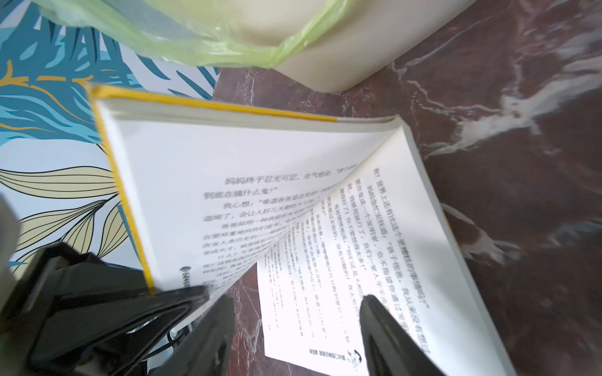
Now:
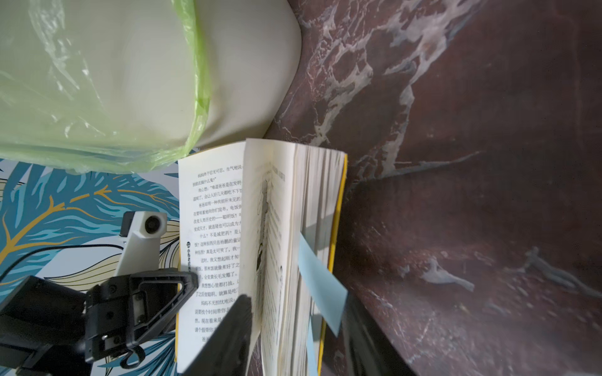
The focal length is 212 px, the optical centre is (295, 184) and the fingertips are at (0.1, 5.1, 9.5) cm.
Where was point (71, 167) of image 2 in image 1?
[54, 6]
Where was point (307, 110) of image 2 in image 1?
[491, 65]
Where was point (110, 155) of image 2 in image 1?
[128, 8]
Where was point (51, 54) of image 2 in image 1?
out of view
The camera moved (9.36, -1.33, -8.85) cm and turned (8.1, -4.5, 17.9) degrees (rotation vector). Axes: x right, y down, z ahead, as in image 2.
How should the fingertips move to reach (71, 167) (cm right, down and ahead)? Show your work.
Same point in image 1: (54, 6)
Lens distortion: small, but non-square pixels can throw off triangulation
Depth by eye ≈ 20.5 cm
Right of the camera = (x - centre x) · depth / focal length = (71 - 295) · 20.5 / 212 = -21.7 cm
Down from the camera = (y - centre y) · depth / focal length = (167 - 184) · 20.5 / 212 = -1.6 cm
From the fingertips = (right, down, depth) - fingertips = (-21.7, -1.6, 20.5) - (0.1, 5.1, 9.5) = (-21.8, -6.7, 11.0) cm
Is that point where the fingertips would close? no
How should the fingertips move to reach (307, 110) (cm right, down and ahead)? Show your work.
Same point in image 1: (491, 65)
Lens distortion: small
Corrected for the turn = (491, 65) rotated by (-8.1, 4.5, -17.9) degrees = (463, 41)
Shift in x = 463 - 307 = 156 px
Pixels from centre = 463 - 295 = 168 px
Depth = (focal length · move right - pixels from centre · move ahead) / shift = (212 · 9.36 - 168 · (-8.85)) / 156 = (1984.32 - (-1486.8)) / 156 = 3471.12 / 156 = 22.3 cm
Right of the camera ≈ 1.3 cm
Down from the camera ≈ -7.3 cm
From the fingertips = (right, down, depth) - fingertips = (1.3, -7.3, 22.3) - (0.1, 5.1, 9.5) = (1.2, -12.4, 12.8) cm
Is that point where the fingertips would close? no
